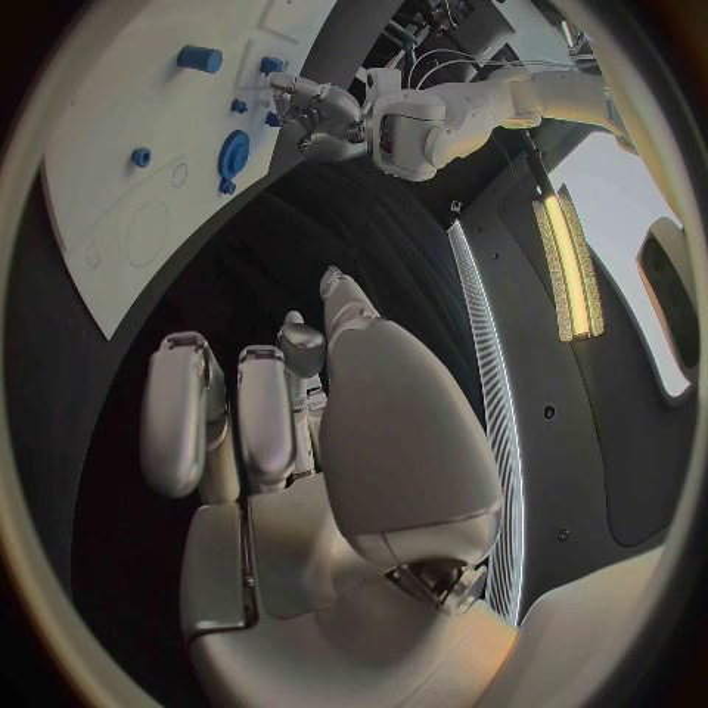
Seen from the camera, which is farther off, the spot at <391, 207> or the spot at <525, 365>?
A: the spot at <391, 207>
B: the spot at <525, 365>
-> A
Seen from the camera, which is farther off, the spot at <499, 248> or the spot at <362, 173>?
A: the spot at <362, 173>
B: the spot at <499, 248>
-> B
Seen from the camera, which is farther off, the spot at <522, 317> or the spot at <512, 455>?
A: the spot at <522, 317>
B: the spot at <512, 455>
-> A
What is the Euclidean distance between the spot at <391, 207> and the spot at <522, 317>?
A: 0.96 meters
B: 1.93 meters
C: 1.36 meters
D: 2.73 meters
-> C
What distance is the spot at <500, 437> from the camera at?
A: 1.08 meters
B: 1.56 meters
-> A
